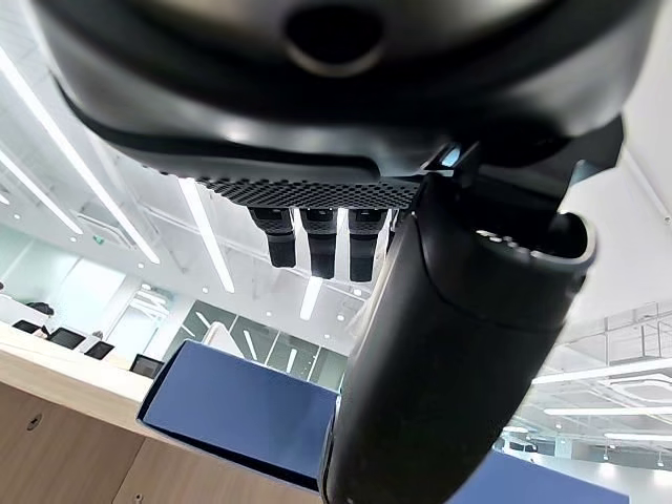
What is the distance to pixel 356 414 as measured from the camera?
0.071 m

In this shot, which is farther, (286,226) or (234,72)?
(286,226)

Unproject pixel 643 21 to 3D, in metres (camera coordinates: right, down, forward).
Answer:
(0.036, -0.030, 0.039)

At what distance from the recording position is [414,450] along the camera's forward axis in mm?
66

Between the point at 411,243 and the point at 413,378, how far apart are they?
2.5 centimetres

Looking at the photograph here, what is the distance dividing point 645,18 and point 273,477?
0.568ft

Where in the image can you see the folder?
[240,410]

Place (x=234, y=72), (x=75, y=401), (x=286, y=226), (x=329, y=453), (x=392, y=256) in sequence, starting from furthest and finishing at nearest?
(x=75, y=401) > (x=286, y=226) > (x=329, y=453) > (x=392, y=256) > (x=234, y=72)

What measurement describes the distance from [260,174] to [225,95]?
0.018m

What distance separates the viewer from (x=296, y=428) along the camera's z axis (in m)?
0.145

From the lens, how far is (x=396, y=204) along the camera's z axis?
0.294 ft

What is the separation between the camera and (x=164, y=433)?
0.448ft

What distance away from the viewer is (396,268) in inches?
2.41

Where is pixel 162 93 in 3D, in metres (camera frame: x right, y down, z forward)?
(-0.026, -0.024, 0.045)

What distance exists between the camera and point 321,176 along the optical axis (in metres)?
0.062

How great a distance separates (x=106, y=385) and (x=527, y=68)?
26.6 centimetres

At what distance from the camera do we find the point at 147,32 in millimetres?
40
